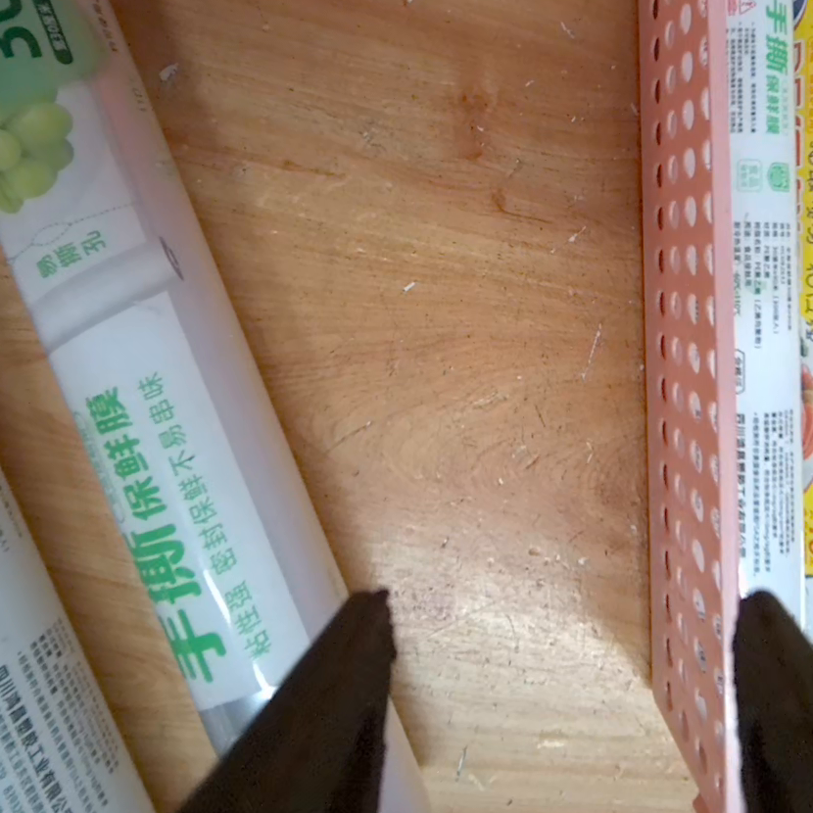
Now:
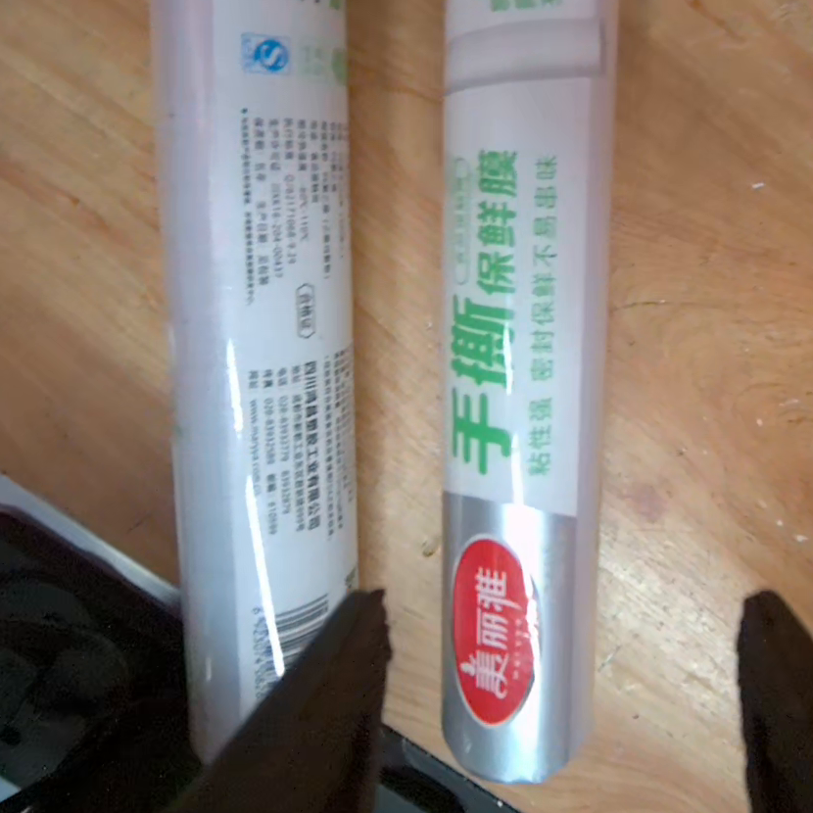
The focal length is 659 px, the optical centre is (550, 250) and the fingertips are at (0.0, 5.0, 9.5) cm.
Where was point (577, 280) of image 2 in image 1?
[229, 466]
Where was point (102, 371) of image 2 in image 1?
out of view
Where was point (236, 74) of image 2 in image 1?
out of view
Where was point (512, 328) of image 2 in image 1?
[179, 539]
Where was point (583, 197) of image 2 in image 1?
[203, 392]
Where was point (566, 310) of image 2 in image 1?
[227, 497]
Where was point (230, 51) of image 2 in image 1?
out of view
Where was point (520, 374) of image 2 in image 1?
[205, 575]
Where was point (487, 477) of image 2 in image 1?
[216, 682]
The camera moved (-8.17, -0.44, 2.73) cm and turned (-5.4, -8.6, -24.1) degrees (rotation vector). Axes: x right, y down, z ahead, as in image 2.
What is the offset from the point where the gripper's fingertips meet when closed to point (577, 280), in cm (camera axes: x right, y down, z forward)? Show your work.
In image 1: (229, 466)
Lens distortion: small
Corrected for the turn = (229, 466) rotated by (5.4, 8.6, 24.1) degrees = (304, 272)
Disparity in x = 304 − 577 = -273 px
Pixels from centre = 304 − 550 = -246 px
Depth = (focal length × move right − pixels from centre × move ahead) / disparity = (659 × (-8.17) − (-246) × 2.73) / (-273) = (-5384.03 − (-671.58)) / (-273) = -4712.45 / (-273) = 17.3 cm
Right of the camera = (x − centre x) × depth / focal length = (577 − 550) × 17.3 / 659 = 0.7 cm
Down from the camera = (y − centre y) × depth / focal length = (280 − 250) × 17.3 / 659 = 0.8 cm
From the fingertips = (right, down, depth) − fingertips = (0.7, 0.8, 17.3) − (0.0, 5.0, 9.5) = (0.7, -4.2, 7.8) cm
Between the fingers? no
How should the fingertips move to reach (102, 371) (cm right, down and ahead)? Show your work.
In image 1: out of view, so can't triangulate
Depth by eye ≈ 21.5 cm
Right of the camera ≈ -14.7 cm
Down from the camera ≈ 3.7 cm
From the fingertips = (right, down, depth) − fingertips = (-14.7, 3.7, 21.5) − (0.0, 5.0, 9.5) = (-14.7, -1.3, 12.0) cm
Between the fingers? no
